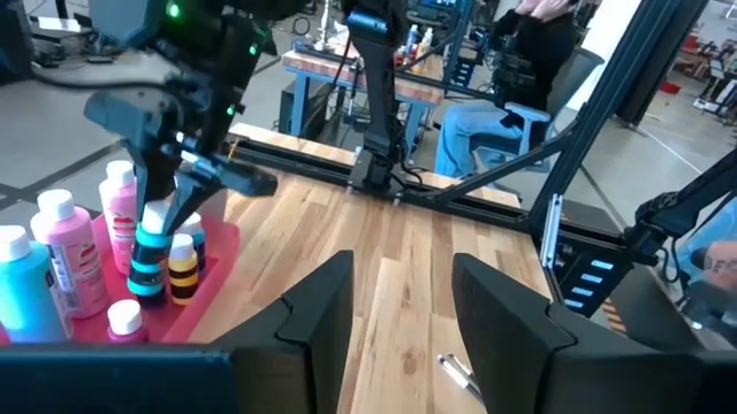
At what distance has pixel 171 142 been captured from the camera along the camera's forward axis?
1.065ft

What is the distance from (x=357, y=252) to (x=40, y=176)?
219.8 cm

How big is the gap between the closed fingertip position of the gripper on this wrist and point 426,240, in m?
0.633

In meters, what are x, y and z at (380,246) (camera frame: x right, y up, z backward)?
(0.018, -0.068, -0.690)

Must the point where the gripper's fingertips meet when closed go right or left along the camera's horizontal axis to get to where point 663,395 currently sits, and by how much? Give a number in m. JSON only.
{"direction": "right", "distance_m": 0.021}

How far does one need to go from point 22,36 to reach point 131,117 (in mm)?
3704

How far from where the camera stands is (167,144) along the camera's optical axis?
1.067ft

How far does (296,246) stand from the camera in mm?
642

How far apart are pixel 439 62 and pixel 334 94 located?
0.988 meters

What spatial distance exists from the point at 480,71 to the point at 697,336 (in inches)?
74.78

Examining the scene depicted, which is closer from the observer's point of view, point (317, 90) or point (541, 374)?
point (541, 374)

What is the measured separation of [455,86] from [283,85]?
8.632 feet

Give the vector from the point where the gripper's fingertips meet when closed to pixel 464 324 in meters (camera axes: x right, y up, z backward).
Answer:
(0.014, -0.010, 0.015)

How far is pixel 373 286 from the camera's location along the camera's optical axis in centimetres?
60.0

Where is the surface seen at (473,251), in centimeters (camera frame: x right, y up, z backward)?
(20.5, -8.2, -74.0)

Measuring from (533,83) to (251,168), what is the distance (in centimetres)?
153.4

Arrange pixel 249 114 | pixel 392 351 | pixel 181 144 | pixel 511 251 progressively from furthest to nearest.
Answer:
pixel 249 114
pixel 511 251
pixel 392 351
pixel 181 144

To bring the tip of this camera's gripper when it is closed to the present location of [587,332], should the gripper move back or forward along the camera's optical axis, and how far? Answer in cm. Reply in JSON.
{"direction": "back", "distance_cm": 4.7}

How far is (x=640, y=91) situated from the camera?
5.188 m

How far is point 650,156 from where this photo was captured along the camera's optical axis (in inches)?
169.44

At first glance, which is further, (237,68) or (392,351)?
(392,351)

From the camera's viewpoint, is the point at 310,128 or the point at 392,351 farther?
the point at 310,128

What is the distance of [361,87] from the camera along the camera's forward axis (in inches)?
69.81

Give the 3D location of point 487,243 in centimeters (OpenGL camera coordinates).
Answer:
(24.3, -6.9, -77.4)

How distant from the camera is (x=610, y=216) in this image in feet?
9.310

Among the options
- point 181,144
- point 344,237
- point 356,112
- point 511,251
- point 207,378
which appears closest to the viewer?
point 207,378

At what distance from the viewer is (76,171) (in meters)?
2.068
